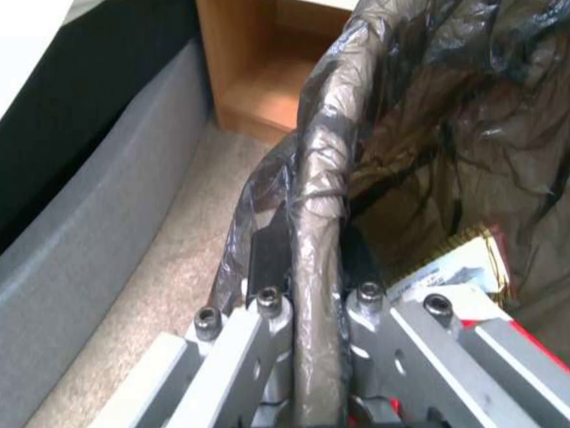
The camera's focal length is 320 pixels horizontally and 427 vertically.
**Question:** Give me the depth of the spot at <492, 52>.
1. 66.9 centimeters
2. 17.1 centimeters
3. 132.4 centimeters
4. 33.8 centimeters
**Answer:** 2. 17.1 centimeters

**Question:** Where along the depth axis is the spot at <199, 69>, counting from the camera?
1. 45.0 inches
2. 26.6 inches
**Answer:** 2. 26.6 inches

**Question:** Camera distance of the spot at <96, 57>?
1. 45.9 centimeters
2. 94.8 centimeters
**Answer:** 1. 45.9 centimeters

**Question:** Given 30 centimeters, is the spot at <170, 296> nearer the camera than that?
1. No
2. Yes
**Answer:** 1. No

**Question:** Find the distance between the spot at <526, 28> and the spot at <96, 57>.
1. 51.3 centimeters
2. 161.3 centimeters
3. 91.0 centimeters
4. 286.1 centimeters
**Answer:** 1. 51.3 centimeters

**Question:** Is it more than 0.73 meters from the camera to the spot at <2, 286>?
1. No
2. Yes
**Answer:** 1. No

